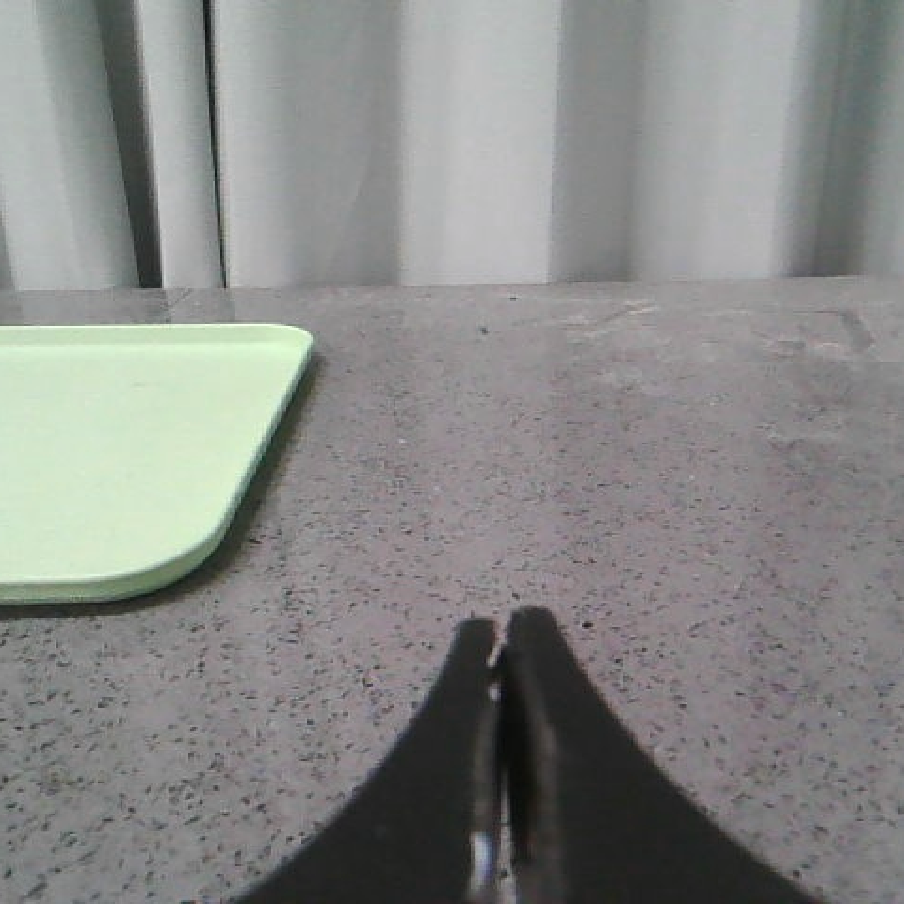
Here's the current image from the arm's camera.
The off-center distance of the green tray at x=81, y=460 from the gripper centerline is 17.9 cm to the left.
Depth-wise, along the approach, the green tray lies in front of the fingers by 26.0 cm.
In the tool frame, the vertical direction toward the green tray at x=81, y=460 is down.
